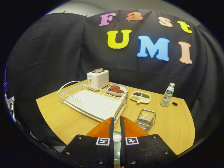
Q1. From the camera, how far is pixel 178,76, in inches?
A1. Its depth is about 23.3in.

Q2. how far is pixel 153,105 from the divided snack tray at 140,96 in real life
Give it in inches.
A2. They're about 5.3in apart.

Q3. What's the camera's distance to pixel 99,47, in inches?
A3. Maybe 34.9in.

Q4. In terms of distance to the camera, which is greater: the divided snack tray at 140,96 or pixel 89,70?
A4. The farther one is pixel 89,70.

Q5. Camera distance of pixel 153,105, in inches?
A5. 18.5in, roughly.

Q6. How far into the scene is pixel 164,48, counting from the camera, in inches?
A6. Around 22.5in.

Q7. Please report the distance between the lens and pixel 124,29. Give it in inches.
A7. I'd estimate 26.5in.

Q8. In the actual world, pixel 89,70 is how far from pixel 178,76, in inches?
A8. 44.4in or so.

